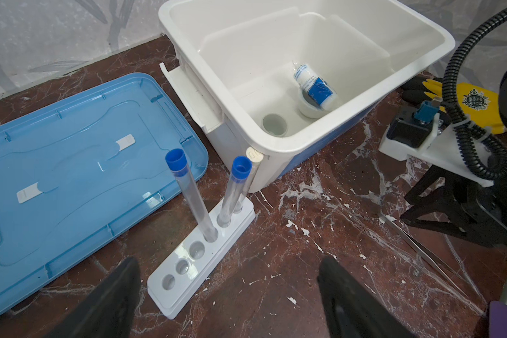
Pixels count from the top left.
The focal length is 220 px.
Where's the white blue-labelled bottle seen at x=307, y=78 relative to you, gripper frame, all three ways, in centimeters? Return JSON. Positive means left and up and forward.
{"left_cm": -14.1, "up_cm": 1.3, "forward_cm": 32.6}
